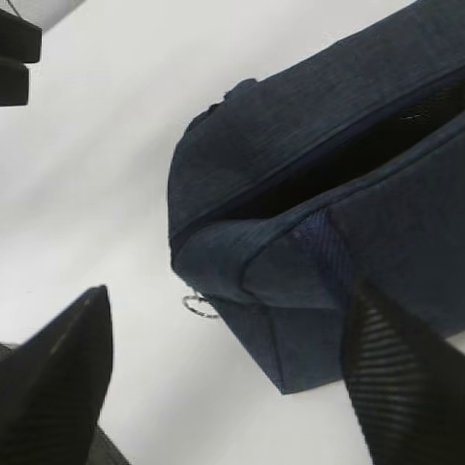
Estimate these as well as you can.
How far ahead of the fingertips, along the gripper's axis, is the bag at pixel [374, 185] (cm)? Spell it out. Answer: Eight centimetres.
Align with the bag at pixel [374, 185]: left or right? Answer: Right.
